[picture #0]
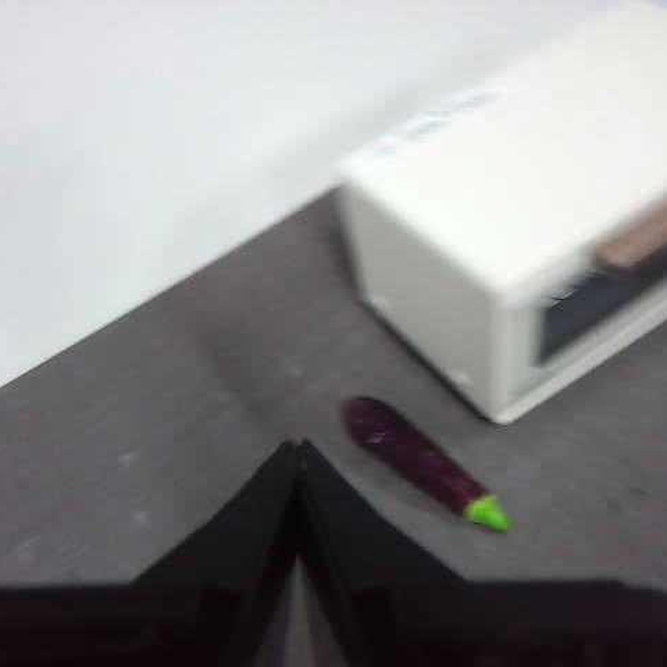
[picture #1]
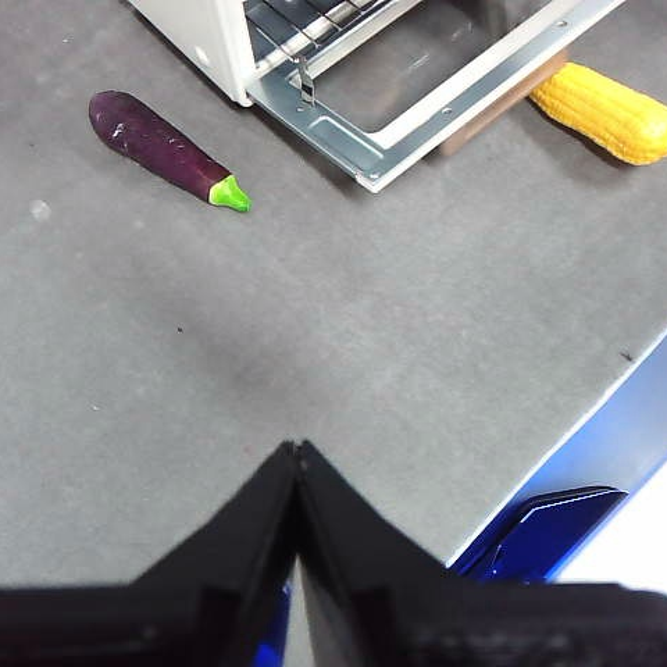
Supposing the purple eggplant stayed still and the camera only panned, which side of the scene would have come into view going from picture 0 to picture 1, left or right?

right

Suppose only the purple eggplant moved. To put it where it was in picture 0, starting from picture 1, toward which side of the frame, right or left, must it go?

right

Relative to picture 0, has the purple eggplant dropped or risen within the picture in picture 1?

risen

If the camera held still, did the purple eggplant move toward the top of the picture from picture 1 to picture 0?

no

